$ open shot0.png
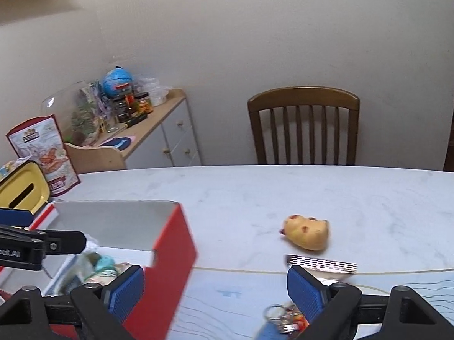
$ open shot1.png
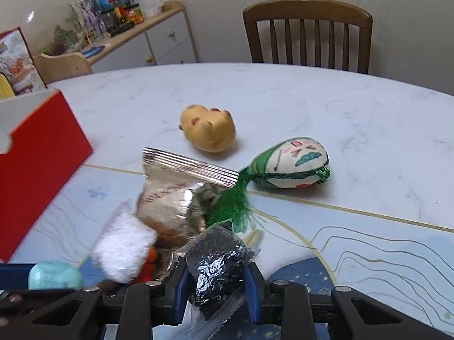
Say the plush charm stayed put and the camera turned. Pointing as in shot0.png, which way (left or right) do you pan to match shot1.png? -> right
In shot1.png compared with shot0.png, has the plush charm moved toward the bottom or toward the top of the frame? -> toward the top
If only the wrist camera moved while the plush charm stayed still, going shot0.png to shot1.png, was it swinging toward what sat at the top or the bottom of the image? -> the bottom
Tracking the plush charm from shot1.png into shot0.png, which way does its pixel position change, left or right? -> right
